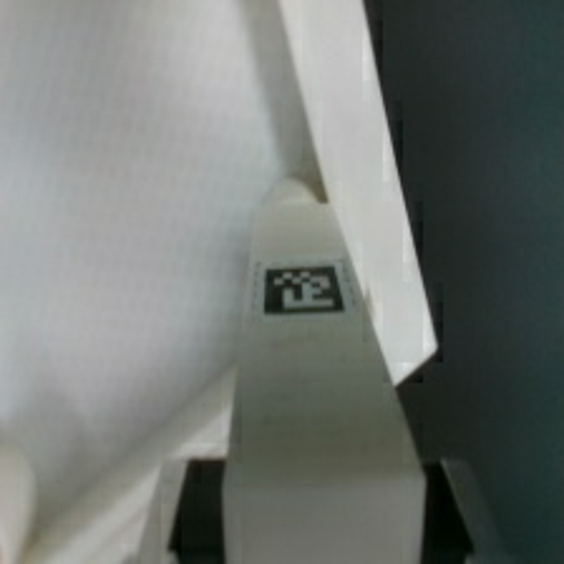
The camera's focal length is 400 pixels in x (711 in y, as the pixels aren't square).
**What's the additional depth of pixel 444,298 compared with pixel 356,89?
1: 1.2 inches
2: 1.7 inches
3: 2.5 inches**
2

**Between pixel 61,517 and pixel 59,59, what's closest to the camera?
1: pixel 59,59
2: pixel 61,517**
1

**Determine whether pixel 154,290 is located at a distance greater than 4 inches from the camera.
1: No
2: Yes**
2

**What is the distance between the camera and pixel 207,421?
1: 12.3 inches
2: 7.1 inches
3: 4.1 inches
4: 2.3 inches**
2

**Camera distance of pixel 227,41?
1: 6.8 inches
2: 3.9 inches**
1

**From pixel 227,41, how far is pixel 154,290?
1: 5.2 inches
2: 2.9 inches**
2

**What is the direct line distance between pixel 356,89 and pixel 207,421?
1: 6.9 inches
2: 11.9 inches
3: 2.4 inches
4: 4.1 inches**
4

